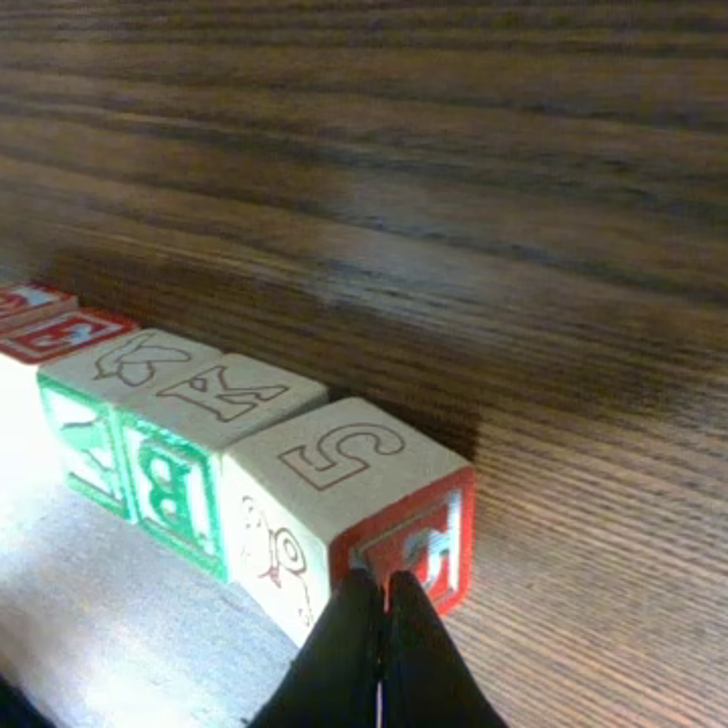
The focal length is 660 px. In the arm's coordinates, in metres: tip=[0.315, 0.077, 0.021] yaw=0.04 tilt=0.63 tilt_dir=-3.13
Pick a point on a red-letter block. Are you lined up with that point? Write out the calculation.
Red-letter block: at (348, 494)
Going straight down, the gripper lands at: (439, 539)
Offset right in the picture ≈ -0.009 m
Offset up in the picture ≈ 0.012 m
Picture right, in the arm's axes = (cos(yaw), sin(yaw)) = (cos(0.04), sin(0.04)) = (0.999, 0.040)
Picture up, in the arm's axes = (-sin(yaw), cos(yaw)) = (-0.040, 0.999)
Move = offset right · picture right + offset up · picture up = -0.009 · (0.999, 0.040) + 0.012 · (-0.040, 0.999) = (-0.009, 0.012) m
Goal = tip + move = (0.315, 0.077) + (-0.009, 0.012) = (0.306, 0.089) m
Length of the move = √((-0.009)² + 0.012²) = 0.015 m
Lined up (within 0.02 m)? 0.015 < 0.02, so yes
